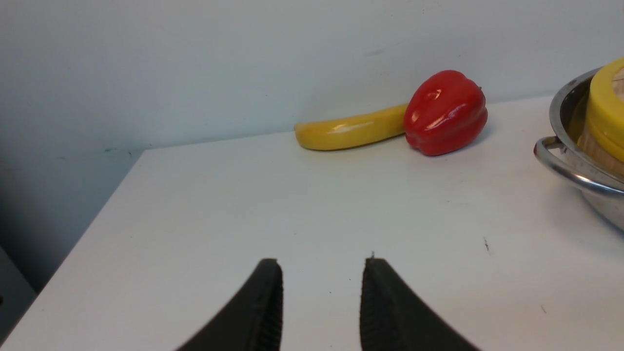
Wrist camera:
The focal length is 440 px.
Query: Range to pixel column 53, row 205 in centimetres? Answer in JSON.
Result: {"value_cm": 66.6}
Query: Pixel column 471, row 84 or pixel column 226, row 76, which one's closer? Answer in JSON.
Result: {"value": "pixel column 471, row 84"}
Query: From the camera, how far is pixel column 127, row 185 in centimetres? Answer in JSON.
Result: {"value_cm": 51.8}
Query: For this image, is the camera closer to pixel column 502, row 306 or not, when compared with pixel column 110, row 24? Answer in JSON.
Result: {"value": true}
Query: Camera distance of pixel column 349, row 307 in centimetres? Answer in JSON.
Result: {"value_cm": 31.6}
